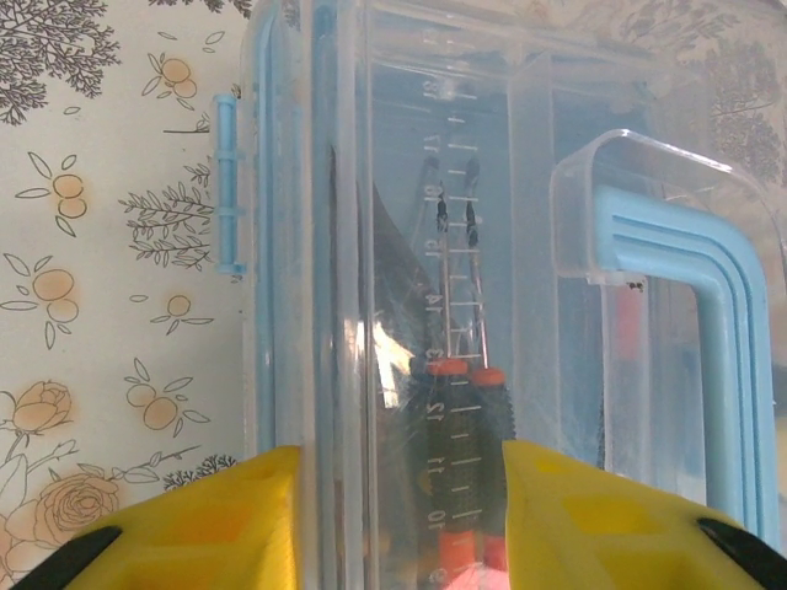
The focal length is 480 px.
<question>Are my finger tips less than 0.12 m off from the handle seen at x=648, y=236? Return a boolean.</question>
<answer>True</answer>
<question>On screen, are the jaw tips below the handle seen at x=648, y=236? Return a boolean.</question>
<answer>True</answer>
